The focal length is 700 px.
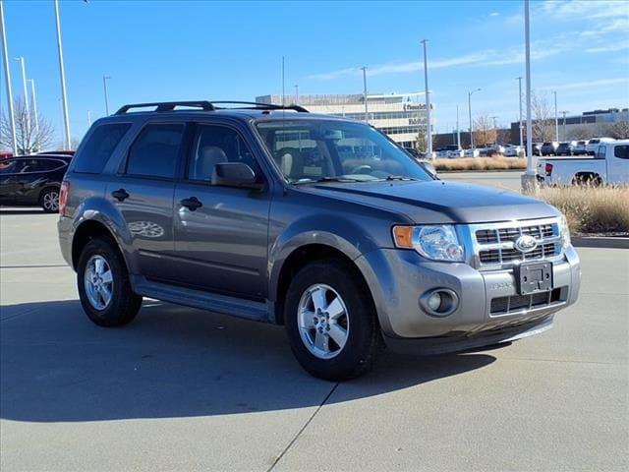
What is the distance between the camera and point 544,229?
195 inches

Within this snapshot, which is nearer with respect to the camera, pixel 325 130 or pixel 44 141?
pixel 325 130

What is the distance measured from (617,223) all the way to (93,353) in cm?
1013

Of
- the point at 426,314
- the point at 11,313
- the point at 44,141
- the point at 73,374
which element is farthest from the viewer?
the point at 44,141

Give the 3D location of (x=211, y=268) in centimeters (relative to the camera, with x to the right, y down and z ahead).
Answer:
(-84, 27, 578)

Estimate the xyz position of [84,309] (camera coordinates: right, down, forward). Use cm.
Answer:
(-237, 75, 724)

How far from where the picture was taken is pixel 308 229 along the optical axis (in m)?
4.98

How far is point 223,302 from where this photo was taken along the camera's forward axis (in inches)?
225

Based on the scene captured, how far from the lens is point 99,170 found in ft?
23.1

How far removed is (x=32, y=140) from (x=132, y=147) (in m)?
53.9

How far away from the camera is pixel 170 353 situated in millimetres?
6016

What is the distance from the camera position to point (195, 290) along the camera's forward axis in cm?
607

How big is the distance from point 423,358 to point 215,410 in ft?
5.92

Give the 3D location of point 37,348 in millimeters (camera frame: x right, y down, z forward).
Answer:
(-2488, 1012, 6320)

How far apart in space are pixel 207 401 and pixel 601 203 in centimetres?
1039

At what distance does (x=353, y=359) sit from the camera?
4797 millimetres

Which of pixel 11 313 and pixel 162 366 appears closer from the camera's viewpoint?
pixel 162 366

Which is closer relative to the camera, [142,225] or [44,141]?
[142,225]

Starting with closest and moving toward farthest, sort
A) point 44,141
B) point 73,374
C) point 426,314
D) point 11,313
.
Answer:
point 426,314
point 73,374
point 11,313
point 44,141

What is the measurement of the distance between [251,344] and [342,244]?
185 cm

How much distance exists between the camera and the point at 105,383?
5.27 meters

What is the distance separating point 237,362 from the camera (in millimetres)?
5688

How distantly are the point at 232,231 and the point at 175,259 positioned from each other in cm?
82
